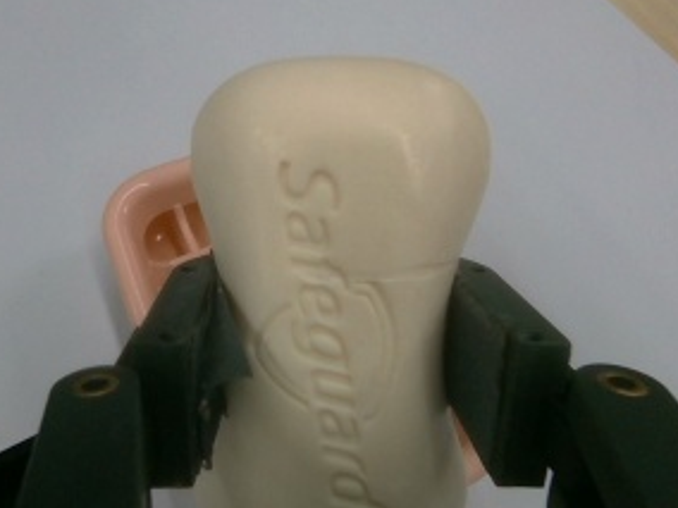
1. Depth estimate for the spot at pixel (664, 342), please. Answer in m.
The depth is 0.203 m.
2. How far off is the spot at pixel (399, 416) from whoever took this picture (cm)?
8.5 cm from the camera.
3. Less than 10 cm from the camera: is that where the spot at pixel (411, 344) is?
yes
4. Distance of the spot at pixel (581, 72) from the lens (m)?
0.261 m, roughly.
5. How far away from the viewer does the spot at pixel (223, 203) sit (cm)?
8.4 cm or so.
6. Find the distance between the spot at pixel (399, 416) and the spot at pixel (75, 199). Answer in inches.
The distance is about 6.3 in.
